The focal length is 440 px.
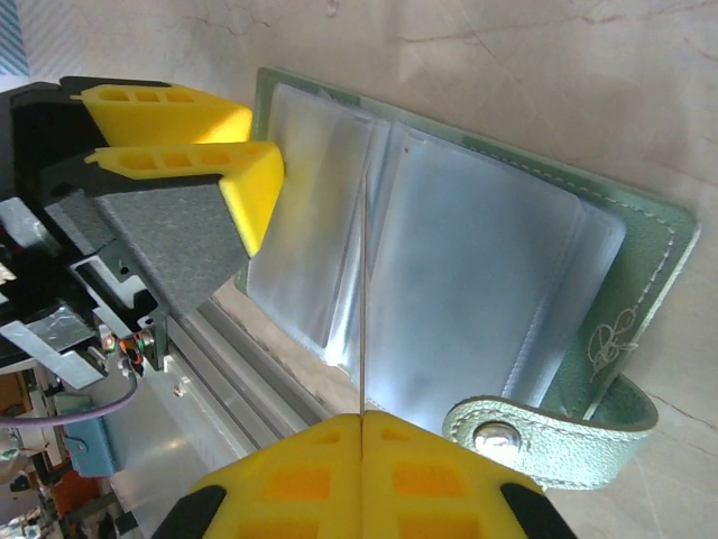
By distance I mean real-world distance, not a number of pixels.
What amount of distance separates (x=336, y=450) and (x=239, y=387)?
22.3cm

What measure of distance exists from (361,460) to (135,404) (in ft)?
1.69

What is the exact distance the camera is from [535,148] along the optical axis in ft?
0.36

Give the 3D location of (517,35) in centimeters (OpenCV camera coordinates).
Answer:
(4.0, -5.7, 10.5)

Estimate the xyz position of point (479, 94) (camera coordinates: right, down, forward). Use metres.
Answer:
(0.033, -0.047, 0.116)

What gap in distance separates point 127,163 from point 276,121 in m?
0.06

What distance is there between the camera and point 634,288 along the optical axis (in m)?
0.10

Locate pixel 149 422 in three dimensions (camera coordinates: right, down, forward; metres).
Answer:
(-0.220, 0.163, 0.472)

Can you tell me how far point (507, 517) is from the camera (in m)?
0.06

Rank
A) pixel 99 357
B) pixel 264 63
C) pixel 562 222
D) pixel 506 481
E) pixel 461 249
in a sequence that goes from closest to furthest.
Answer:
pixel 506 481
pixel 562 222
pixel 461 249
pixel 99 357
pixel 264 63

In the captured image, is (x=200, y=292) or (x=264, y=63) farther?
(x=264, y=63)

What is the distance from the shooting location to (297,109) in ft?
0.53

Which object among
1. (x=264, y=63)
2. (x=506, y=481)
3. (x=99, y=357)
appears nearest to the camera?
(x=506, y=481)

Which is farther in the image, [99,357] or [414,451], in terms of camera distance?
[99,357]

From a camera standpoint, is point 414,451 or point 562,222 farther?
point 562,222

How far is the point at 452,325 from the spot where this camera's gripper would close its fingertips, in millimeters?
50

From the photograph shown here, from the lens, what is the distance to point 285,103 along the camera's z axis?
16.9 centimetres

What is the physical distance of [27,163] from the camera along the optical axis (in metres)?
0.13

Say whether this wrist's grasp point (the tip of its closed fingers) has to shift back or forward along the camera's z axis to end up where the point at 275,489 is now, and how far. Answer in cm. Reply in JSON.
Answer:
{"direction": "back", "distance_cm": 2.5}

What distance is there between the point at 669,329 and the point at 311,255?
0.11 m

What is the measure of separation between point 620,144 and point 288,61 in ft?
0.40

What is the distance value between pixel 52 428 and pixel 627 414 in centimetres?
137.3

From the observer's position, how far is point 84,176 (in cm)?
12.5

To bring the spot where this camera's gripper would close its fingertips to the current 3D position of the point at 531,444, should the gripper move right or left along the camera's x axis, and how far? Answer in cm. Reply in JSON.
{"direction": "right", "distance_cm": 3.7}

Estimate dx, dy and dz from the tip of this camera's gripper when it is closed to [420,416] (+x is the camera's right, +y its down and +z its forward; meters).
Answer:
(0.021, 0.014, 0.057)

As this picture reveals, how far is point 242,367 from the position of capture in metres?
0.27

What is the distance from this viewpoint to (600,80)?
9.5cm
